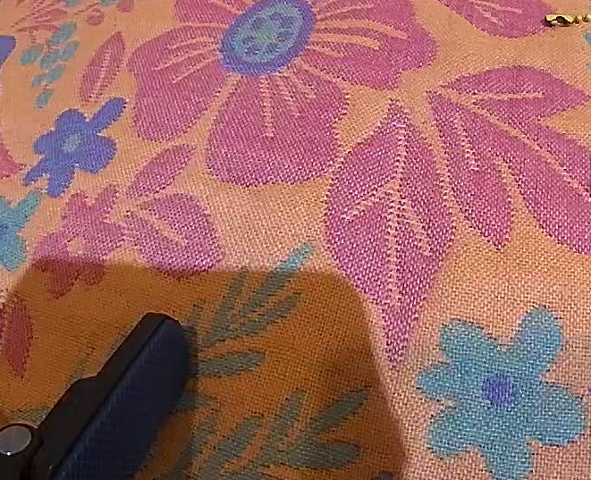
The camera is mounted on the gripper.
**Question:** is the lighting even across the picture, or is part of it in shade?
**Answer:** uneven, with a shadow at lower left

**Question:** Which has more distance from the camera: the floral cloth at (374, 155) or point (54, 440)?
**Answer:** the floral cloth at (374, 155)

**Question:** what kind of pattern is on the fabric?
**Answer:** flowers and leaves

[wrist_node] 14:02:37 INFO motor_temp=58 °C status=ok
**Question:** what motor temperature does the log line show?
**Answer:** the log line shows a motor temperature of 58 °c.

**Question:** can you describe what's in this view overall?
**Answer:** an orange cloth printed with pink, blue and teal flowers and leaves fills most of the view. a dark gripper finger pokes in at the lower left, with a shadow around it. there's also a small bit of something gold-coloured at the top right edge.

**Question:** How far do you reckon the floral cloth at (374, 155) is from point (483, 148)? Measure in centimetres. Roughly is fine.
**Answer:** roughly 3 cm

